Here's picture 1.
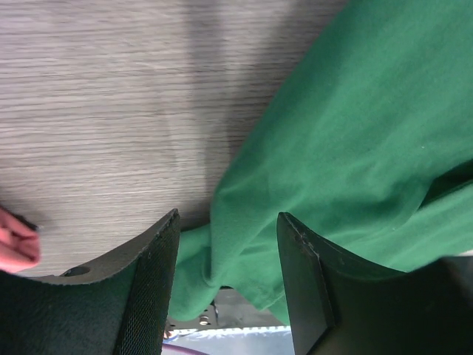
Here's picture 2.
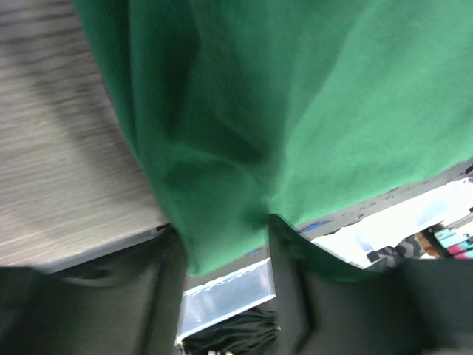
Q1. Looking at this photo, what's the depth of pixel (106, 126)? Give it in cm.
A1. roughly 8.1 cm

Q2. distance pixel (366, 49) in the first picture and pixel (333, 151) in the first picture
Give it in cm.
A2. roughly 5.7 cm

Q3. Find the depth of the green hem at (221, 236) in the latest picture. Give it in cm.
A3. roughly 13.6 cm

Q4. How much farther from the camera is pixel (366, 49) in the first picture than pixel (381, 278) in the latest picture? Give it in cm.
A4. 6.4 cm

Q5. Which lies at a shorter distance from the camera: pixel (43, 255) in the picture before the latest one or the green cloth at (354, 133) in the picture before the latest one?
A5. the green cloth at (354, 133) in the picture before the latest one

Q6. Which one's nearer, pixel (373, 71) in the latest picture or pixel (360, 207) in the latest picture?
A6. pixel (373, 71) in the latest picture

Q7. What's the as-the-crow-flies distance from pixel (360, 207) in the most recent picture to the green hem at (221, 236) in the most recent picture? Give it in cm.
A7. roughly 18.2 cm

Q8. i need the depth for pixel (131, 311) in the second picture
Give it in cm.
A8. roughly 6.3 cm

